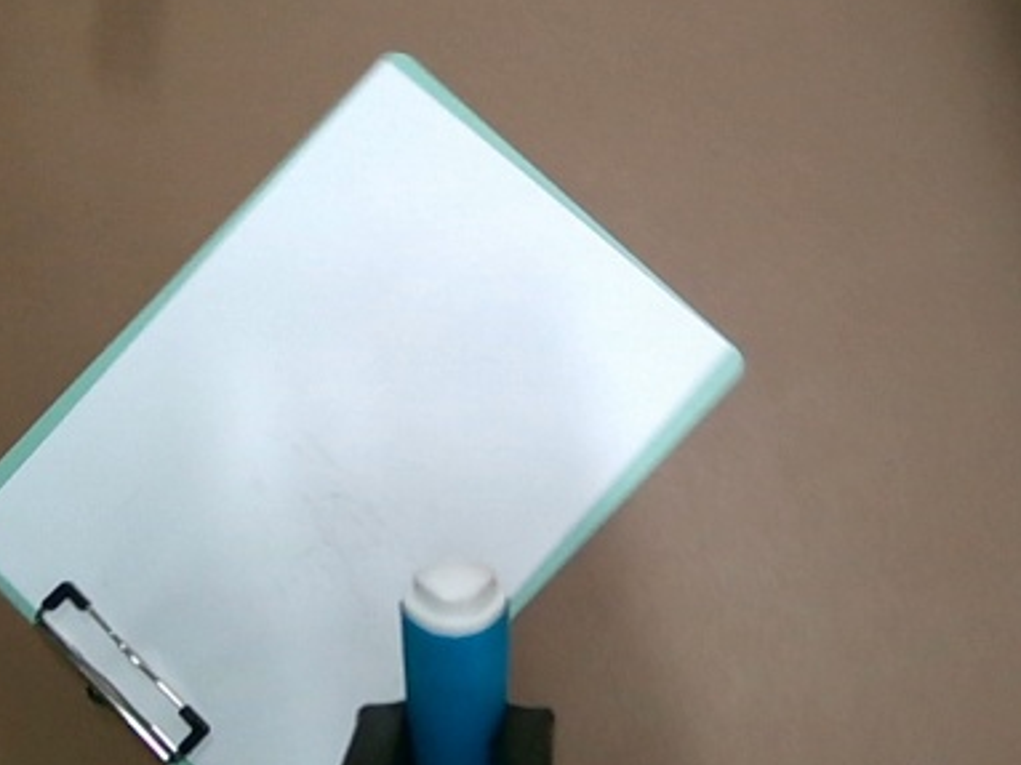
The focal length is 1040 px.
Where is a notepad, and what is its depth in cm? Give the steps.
Position in the image: (406, 369)
Edge pixels: (106, 698), (573, 204)
Span in the image = √((573 - 106)² + (698 - 204)²) = 680 px
Actual span ≈ 30.5 cm
Distance from the camera = focal length × actual span / span in the image = 1040 × 30.5 / 680 = 46.6 cm
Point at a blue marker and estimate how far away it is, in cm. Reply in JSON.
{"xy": [454, 606], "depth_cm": 14.4}
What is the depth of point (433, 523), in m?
0.46
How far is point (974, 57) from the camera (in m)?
0.47
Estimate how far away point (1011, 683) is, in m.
0.44
